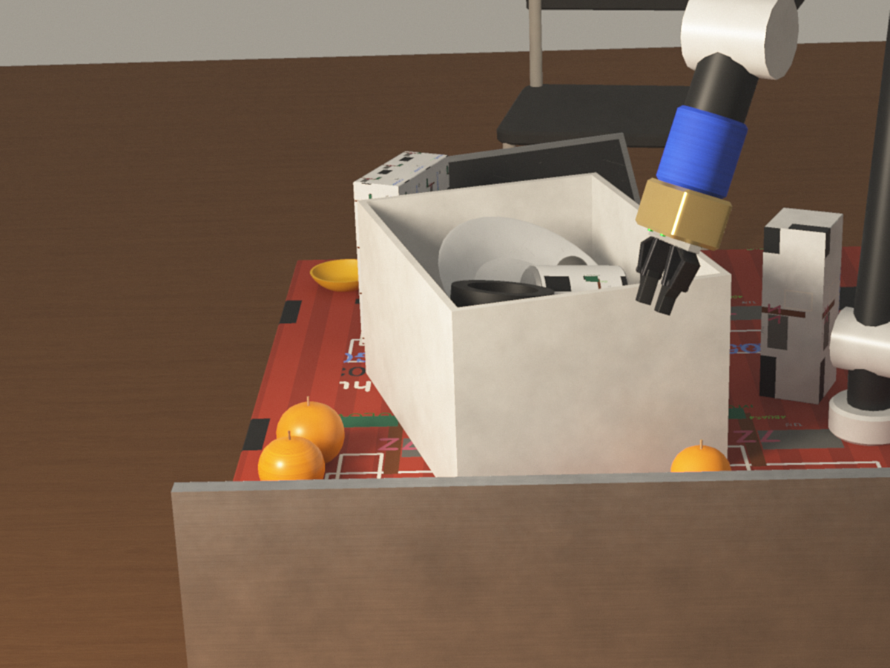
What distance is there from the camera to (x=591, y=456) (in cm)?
196.8

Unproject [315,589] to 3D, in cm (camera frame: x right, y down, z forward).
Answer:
(-12.0, 23.8, 175.4)

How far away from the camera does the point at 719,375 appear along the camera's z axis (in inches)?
77.89

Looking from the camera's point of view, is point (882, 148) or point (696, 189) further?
point (882, 148)

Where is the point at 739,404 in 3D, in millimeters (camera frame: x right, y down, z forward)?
(339, 82, 2176)

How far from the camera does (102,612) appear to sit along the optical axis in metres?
3.019

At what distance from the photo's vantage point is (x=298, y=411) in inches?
80.12

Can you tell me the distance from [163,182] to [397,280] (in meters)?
3.303

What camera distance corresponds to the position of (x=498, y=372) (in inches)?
74.99

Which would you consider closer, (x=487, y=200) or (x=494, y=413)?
(x=494, y=413)

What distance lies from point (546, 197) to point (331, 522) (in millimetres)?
689

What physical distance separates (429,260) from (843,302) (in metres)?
0.583

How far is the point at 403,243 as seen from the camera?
225.3 centimetres

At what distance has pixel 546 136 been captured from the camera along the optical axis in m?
3.899

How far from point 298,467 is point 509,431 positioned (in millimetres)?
222

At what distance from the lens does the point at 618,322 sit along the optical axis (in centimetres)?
192.3

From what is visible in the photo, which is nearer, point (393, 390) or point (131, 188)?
point (393, 390)
